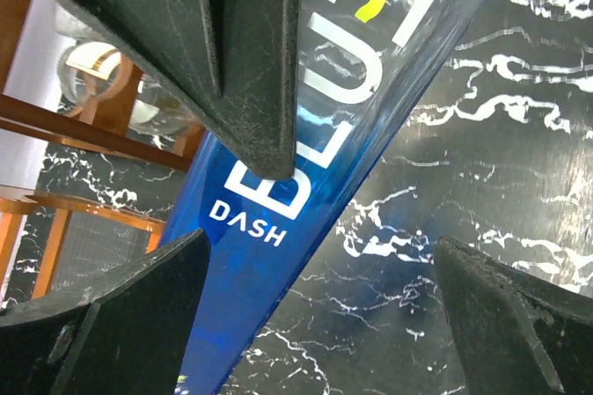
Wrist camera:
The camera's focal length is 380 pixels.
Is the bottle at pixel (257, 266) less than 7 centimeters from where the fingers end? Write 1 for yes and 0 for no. 1
